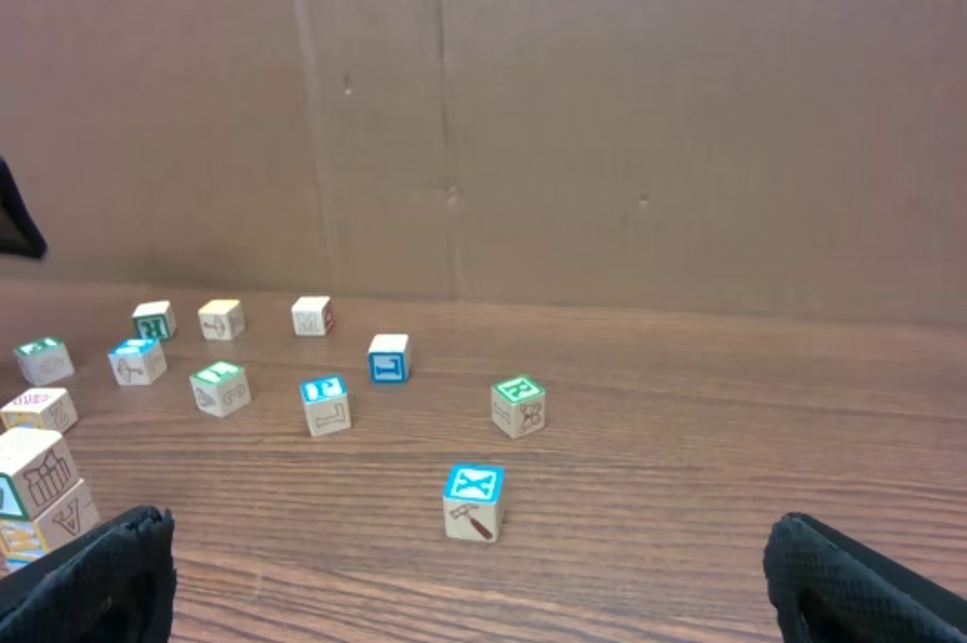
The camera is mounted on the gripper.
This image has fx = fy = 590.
Operator: If the green-faced cube at (222, 393) and the blue-faced cube at (473, 507) swapped places, on which side of the blue-faced cube at (473, 507) would the green-faced cube at (222, 393) then be in the image, right or left?
Robot: right
Operator: To approach the green-faced cube at (222, 393) from the side facing the blue-faced cube at (473, 507), do I come in from the right or left, in the camera view?
Robot: right
